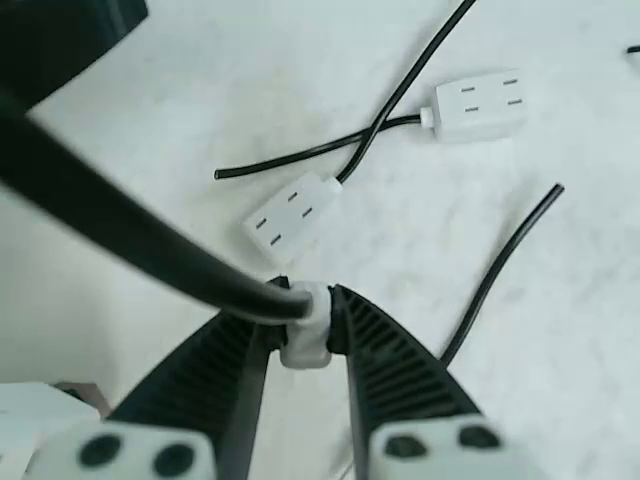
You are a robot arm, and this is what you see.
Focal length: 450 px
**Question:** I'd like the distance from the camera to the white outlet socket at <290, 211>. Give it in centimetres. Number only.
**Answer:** 25.5

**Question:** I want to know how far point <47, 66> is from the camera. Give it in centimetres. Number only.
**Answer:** 15.9

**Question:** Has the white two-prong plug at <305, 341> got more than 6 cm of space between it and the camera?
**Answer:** yep

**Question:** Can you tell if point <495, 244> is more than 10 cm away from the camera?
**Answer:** yep

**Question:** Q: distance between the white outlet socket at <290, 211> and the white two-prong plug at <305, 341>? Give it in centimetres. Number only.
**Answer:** 13.8

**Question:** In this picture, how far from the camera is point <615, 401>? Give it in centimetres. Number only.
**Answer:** 21.2

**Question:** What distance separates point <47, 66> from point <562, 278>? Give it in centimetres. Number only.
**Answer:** 24.3

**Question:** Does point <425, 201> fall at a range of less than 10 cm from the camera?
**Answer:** nope

